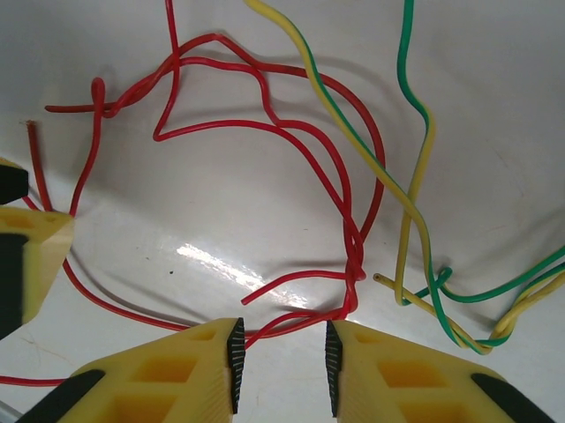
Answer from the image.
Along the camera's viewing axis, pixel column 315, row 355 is 16.6 centimetres out.
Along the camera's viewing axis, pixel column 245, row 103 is 15.3 centimetres out.
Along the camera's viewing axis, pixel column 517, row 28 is 12.5 centimetres out.
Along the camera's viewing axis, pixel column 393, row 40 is 13.5 centimetres out.
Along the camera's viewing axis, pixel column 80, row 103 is 17.3 centimetres out.
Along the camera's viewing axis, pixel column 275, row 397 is 17.5 centimetres out.
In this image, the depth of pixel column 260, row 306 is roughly 16.8 centimetres.
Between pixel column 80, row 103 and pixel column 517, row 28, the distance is 19.3 centimetres.
